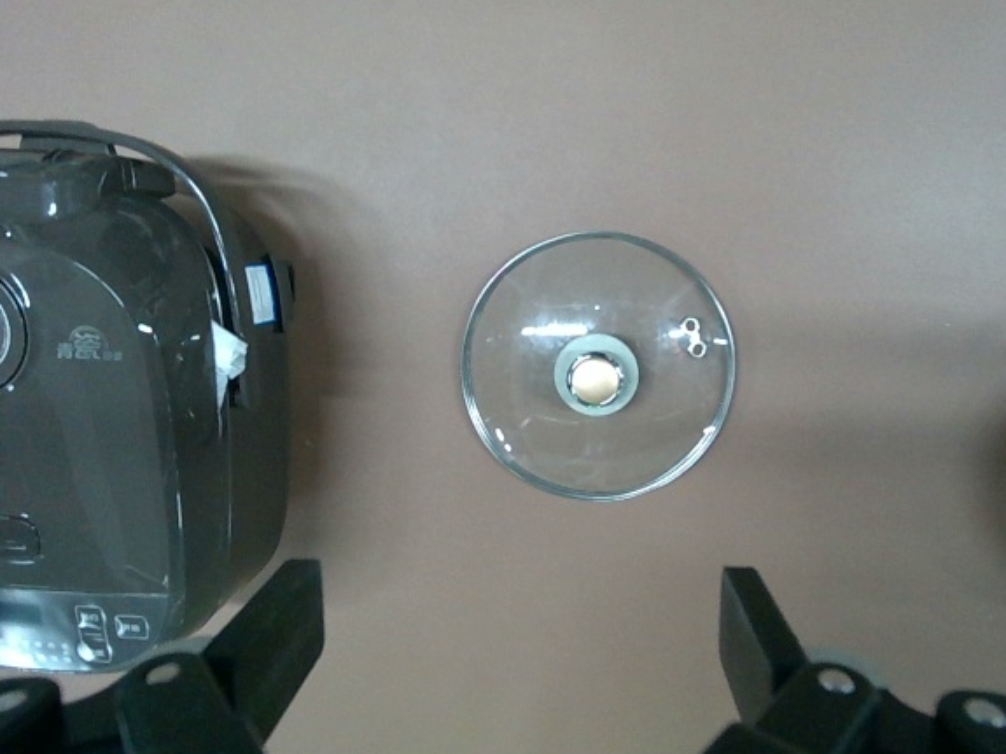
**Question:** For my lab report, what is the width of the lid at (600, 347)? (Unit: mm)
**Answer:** 240 mm

